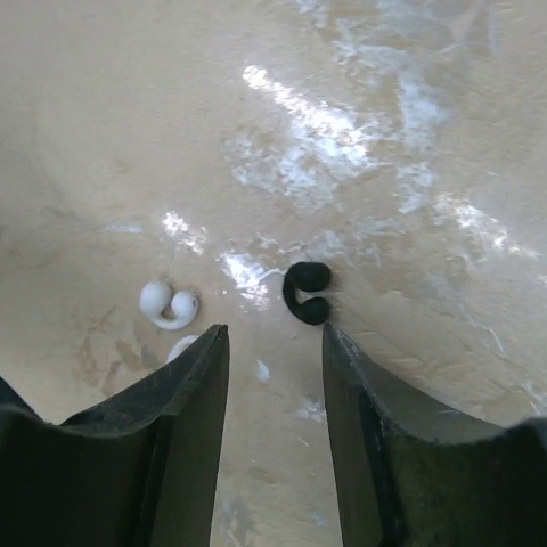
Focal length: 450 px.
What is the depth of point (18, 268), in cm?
25.0
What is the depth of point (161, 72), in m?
0.22
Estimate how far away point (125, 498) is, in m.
0.06
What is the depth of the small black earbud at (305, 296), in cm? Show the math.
Real size: about 2.6 cm
Edges: (305, 322), (307, 262)
Size in pixels = sqrt((307 - 305)^2 + (322 - 262)^2) = 60 px
Depth = focal length * real size / size in pixels = 450 * 2.6 / 60 = 19.5 cm
